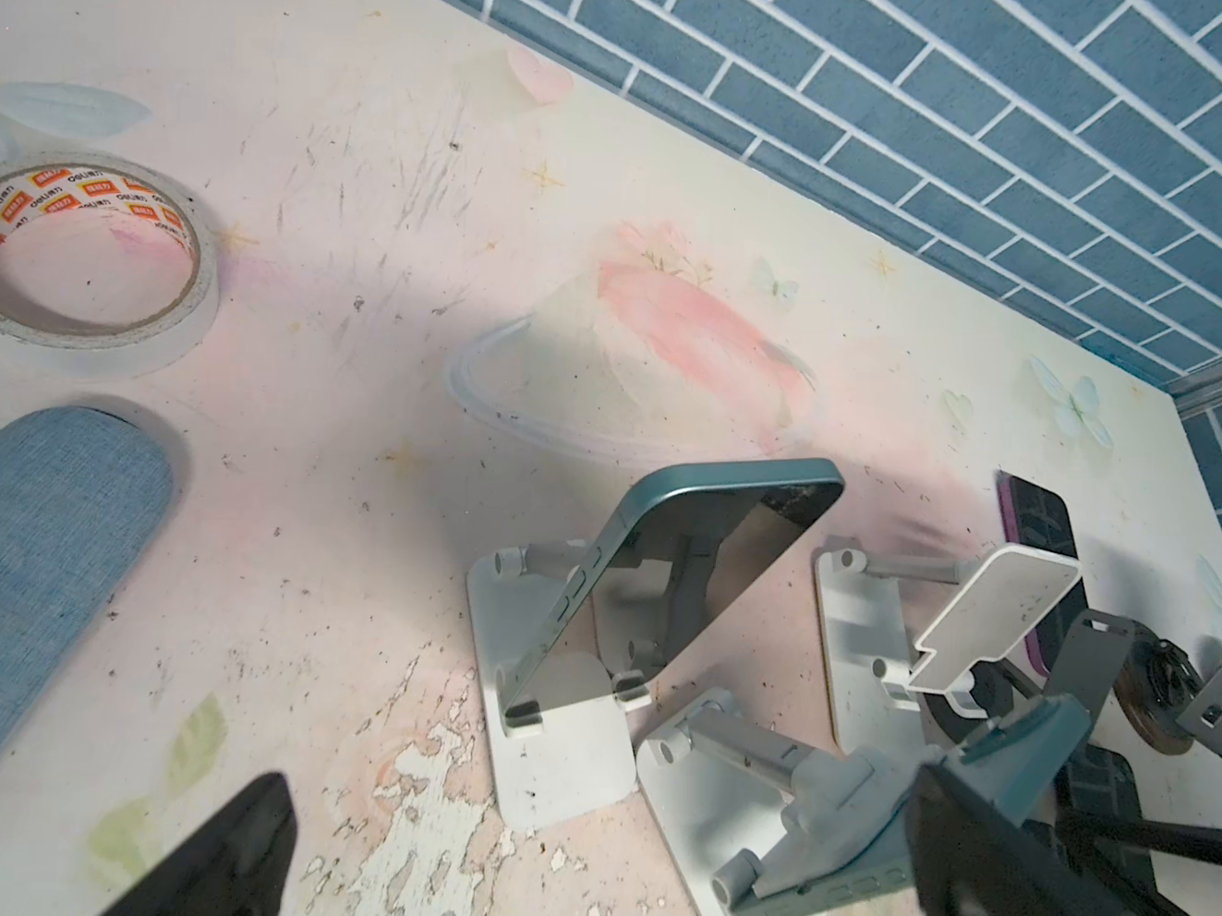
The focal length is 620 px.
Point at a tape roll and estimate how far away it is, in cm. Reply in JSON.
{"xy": [38, 186], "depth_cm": 26.8}
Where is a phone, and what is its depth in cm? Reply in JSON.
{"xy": [703, 525], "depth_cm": 16.7}
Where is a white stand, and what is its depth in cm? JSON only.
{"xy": [561, 764], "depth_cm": 27.7}
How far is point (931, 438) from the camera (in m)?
0.504
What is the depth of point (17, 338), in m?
0.237
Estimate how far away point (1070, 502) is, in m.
0.556
